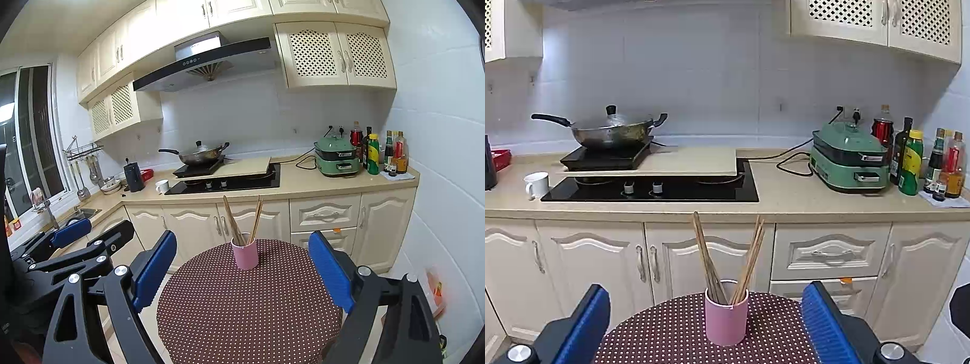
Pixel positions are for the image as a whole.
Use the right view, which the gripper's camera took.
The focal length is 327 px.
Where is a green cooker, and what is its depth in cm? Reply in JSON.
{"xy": [853, 160], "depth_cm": 102.3}
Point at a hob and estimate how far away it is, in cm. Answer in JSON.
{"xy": [650, 189], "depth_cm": 111.5}
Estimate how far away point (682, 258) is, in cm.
104.7
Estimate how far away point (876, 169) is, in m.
1.016
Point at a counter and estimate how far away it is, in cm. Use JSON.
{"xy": [809, 204], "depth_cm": 99.7}
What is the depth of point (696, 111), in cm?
142.3
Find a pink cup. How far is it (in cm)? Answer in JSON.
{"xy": [728, 316], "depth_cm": 56.7}
